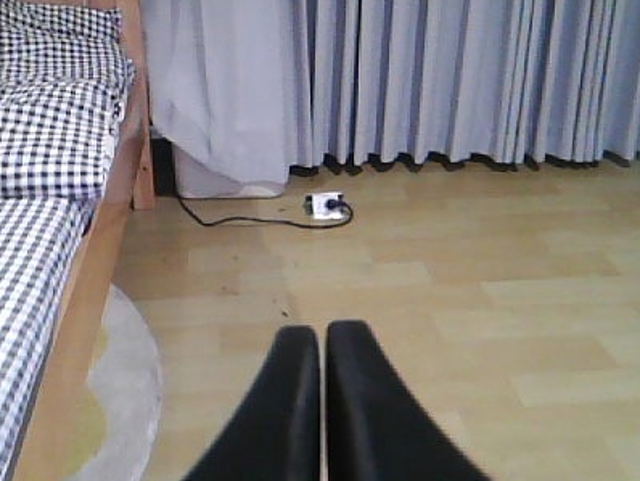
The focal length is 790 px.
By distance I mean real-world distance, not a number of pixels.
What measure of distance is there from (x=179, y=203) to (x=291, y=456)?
2337mm

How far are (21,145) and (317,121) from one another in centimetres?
132.2

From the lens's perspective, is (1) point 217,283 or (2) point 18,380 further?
(1) point 217,283

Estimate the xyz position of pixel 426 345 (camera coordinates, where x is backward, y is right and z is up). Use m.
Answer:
(-1.768, 0.234, -0.228)

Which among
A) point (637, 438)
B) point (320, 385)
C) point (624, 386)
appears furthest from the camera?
point (624, 386)

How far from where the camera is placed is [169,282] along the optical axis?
6.482 feet

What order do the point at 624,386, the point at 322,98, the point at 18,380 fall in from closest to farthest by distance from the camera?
1. the point at 18,380
2. the point at 624,386
3. the point at 322,98

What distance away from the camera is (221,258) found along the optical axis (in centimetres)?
209.1

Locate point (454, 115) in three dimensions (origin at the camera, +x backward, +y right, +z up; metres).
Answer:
(-2.567, 0.437, 0.408)

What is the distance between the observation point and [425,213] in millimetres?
2360

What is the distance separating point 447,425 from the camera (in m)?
1.542

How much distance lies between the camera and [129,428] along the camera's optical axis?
1493mm

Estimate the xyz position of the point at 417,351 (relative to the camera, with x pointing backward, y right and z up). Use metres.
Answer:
(-1.748, 0.210, -0.239)

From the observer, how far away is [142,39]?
2115mm

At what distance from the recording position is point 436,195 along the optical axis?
2.468 meters

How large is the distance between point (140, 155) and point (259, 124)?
371 millimetres

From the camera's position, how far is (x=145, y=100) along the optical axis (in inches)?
86.67

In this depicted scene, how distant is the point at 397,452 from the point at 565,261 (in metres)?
2.125

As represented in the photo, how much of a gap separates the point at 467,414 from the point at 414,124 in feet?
4.022

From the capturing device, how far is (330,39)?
2395 mm

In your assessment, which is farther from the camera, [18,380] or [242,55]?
[242,55]

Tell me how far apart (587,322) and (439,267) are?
38.9 centimetres
